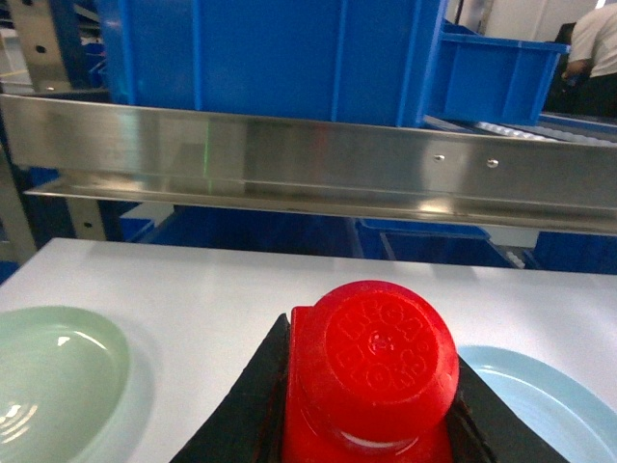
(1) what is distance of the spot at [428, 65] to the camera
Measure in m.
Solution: 0.370 meters
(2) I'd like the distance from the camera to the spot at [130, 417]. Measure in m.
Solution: 0.285 meters
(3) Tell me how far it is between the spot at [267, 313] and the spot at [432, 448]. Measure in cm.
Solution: 33.1 centimeters
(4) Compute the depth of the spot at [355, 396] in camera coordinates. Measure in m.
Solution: 0.061 meters
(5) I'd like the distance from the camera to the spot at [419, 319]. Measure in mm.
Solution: 70 millimeters
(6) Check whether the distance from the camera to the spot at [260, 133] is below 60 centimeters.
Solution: yep
